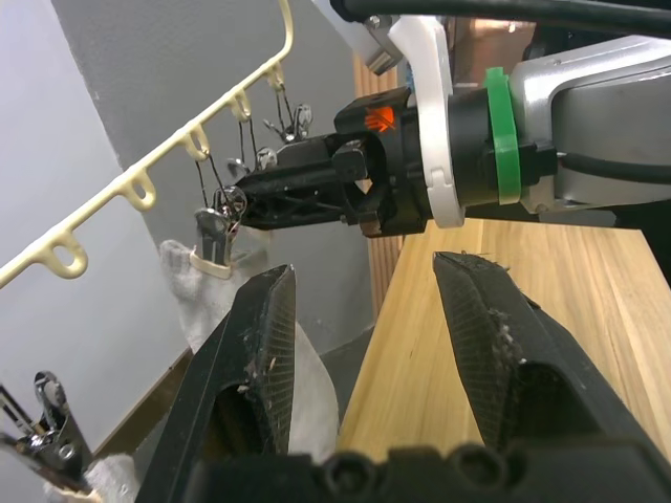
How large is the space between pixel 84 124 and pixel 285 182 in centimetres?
85.9

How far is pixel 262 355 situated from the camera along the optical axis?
6.9 cm

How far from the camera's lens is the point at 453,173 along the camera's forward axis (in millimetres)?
158

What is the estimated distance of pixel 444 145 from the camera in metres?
0.154

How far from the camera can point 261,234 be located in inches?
7.84

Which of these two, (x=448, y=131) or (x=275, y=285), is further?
(x=448, y=131)

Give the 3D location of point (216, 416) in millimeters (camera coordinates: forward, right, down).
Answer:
(62, -19, 26)

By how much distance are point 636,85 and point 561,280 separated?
349mm

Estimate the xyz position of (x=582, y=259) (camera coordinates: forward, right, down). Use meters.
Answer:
(0.465, 0.277, 0.014)

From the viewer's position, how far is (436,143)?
0.506ft

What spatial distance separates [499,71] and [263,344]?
14.3cm

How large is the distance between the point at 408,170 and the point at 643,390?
0.308 metres

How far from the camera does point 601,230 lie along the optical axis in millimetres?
510

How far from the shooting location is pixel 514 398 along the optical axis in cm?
6.7

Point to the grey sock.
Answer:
(204, 298)

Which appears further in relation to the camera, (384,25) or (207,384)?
(384,25)

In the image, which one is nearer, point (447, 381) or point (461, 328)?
point (461, 328)

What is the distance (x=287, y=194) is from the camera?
18.4cm
